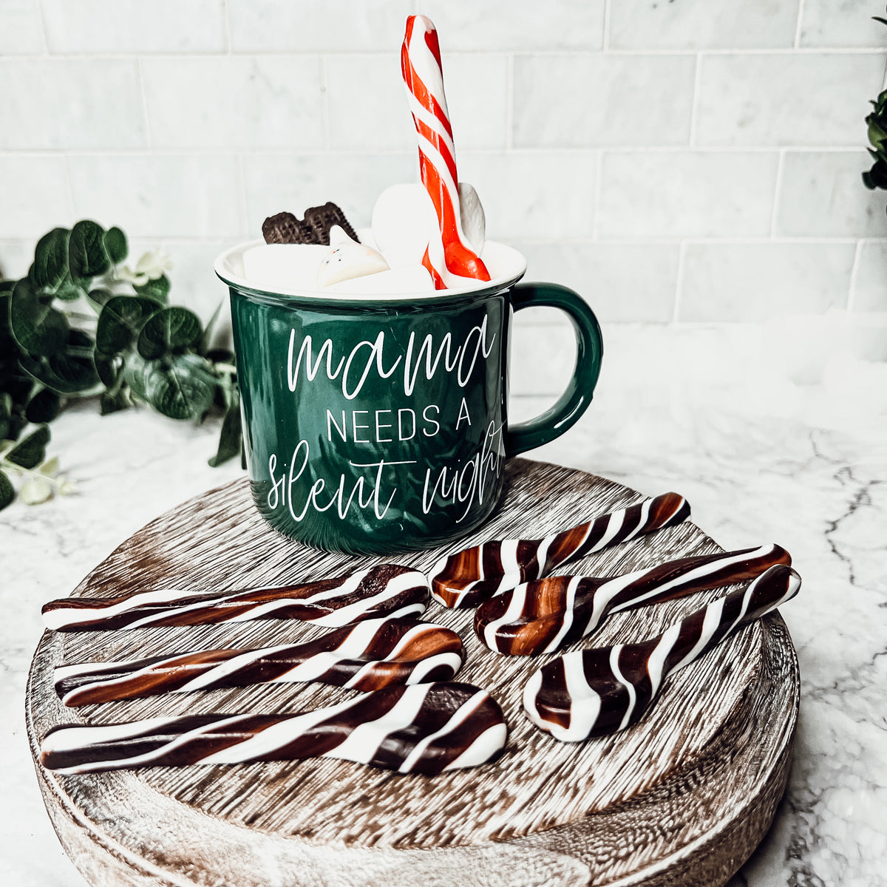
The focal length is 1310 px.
Input: If I drew a straight line from the red and white candy cane @ [437, 156] to the point at [770, 658], how long would it be? I need it in cm. Roughly is fine. Digits only.
Output: 18
Input: What's the distance to the red and white candy cane from the camera position? I need it in cm. Roughly is fine. Digits only.
Output: 40
Input: what depth is the mug handle @ [581, 369] at
I need it in cm. Roughly is fine. Digits only.
Output: 46
Input: camera distance: the green ceramic mug less than the point at [11, 142]?
Output: Yes
Input: The chocolate candy spoon @ [318, 732]: more than 82 cm from the lens or not?
Output: No
Input: When you look at this photo, can you tell me which of the two, the point at [247, 122] or the point at [770, 658], is positioned farther away from the camera that took it?
Output: point at [247, 122]
Input: What distance separates the mug handle @ [581, 369] from the green ceramic mug @ [389, 403]? I need it in cm. Roughly is fine. Digits only.
Output: 9
Input: Find the distance between the point at [11, 142] and the chocolate candy spoon @ [318, 732]. I need it in cm. Roughly is fine. Digits only.
Output: 37
